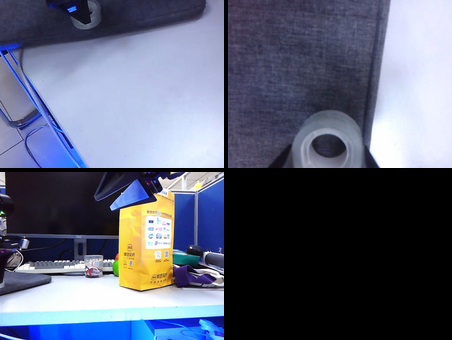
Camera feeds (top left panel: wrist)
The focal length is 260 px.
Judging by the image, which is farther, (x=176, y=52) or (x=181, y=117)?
(x=176, y=52)

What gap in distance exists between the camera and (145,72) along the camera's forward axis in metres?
0.37

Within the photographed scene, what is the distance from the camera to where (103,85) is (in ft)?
1.19

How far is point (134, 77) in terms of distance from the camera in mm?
363

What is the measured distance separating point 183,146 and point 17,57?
26.8 centimetres

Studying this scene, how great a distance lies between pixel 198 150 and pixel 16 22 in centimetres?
31.2

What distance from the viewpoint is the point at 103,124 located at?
329 millimetres

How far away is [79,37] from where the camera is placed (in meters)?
0.40

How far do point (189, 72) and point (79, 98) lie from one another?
0.15 metres

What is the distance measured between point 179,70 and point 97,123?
0.439ft

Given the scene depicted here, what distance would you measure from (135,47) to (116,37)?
0.118 ft

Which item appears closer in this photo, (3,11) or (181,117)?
(181,117)

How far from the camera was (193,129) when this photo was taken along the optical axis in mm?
313

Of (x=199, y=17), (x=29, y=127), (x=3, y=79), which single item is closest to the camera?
(x=199, y=17)

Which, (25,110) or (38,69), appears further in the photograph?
(25,110)

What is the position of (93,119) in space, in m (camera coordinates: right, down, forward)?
(-0.023, 0.045, 0.334)

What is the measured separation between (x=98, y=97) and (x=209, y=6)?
0.773ft

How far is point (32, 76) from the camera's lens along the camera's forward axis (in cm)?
38.1

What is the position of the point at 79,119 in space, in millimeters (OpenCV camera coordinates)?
(-42, 46, 336)

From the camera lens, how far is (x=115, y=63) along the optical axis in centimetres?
37.9

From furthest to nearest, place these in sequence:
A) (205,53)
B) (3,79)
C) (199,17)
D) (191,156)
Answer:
(3,79), (199,17), (205,53), (191,156)

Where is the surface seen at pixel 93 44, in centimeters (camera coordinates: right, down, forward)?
(-2.9, -6.1, 40.4)

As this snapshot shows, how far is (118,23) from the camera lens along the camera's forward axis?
39.7cm
